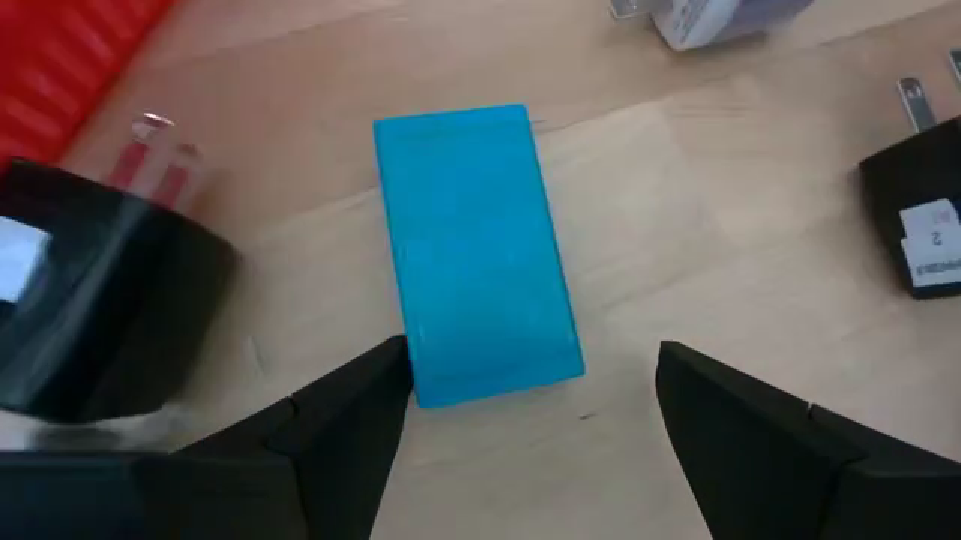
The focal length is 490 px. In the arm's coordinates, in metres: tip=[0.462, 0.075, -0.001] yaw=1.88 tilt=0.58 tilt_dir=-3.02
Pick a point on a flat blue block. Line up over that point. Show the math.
Flat blue block: pixel (479, 249)
Going straight down, the gripper lands at: (529, 360)
Error right in the picture ≈ -0.013 m
Error up in the picture ≈ 0.022 m
Picture right, in the arm's axes = (cos(yaw), sin(yaw)) = (cos(1.88), sin(1.88)) = (-0.304, 0.953)
Picture up, in the arm's axes = (-sin(yaw), cos(yaw)) = (-0.953, -0.304)
Move = error right * picture right + error up * picture up = -0.013 * (-0.304, 0.953) + 0.022 * (-0.953, -0.304) = (-0.017, -0.019) m
New position = tip + move = (0.462, 0.075) + (-0.017, -0.019) = (0.445, 0.056) m
Length of the move = sqrt((-0.017)^2 + (-0.019)^2) = 0.025 m
Lined up already (within 0.02 m)? 0.025 >= 0.02, so no
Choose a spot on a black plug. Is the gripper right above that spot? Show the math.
Black plug: pixel (919, 221)
Going straight down, the gripper lands at: (529, 360)
Error right in the picture ≈ 0.098 m
Error up in the picture ≈ 0.033 m
Picture right, in the arm's axes = (cos(yaw), sin(yaw)) = (cos(1.88), sin(1.88)) = (-0.304, 0.953)
Picture up, in the arm's axes = (-sin(yaw), cos(yaw)) = (-0.953, -0.304)
Move = error right * picture right + error up * picture up = 0.098 * (-0.304, 0.953) + 0.033 * (-0.953, -0.304) = (-0.061, 0.083) m
New position = tip + move = (0.462, 0.075) + (-0.061, 0.083) = (0.401, 0.158) m
Length of the move = sqrt((-0.061)^2 + 0.083^2) = 0.103 m
Lined up (within 0.02 m)? 0.103 >= 0.02, so no
